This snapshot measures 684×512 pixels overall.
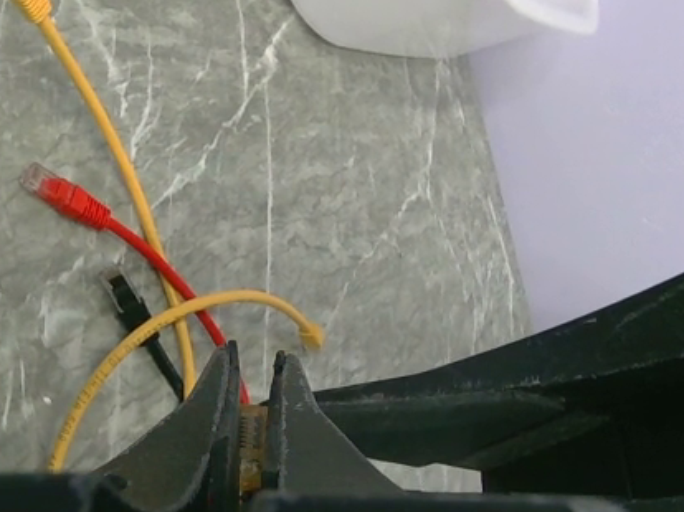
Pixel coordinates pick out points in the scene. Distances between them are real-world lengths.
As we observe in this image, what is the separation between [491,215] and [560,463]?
569 millimetres

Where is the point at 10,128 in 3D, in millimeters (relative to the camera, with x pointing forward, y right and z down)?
(286, -151, -59)

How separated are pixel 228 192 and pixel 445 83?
371mm

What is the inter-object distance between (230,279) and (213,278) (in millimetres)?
13

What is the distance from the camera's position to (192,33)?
1.298ft

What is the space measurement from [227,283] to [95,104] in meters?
0.126

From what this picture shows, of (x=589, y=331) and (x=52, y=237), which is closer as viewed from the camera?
(x=589, y=331)

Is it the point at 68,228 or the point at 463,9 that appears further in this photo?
the point at 463,9

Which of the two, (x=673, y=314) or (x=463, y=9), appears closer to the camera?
(x=673, y=314)

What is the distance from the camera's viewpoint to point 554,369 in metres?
0.148

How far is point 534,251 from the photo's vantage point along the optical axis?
2.550 feet

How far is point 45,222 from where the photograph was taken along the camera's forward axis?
0.290 metres

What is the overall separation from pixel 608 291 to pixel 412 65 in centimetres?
33.5

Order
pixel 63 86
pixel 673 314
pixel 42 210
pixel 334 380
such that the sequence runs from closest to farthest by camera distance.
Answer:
1. pixel 673 314
2. pixel 42 210
3. pixel 63 86
4. pixel 334 380

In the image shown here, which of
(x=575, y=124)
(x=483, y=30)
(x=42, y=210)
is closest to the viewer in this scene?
(x=42, y=210)

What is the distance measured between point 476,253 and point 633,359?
534 millimetres

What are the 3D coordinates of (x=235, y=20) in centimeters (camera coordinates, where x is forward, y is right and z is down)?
(43.3, -7.1, -15.6)

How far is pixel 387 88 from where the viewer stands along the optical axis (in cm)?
58.4

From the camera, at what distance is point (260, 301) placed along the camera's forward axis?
0.349 metres

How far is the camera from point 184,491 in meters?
0.069

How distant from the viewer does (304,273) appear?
17.24 inches

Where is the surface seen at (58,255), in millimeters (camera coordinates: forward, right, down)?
(292, -132, -1)

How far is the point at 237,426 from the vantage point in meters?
0.096
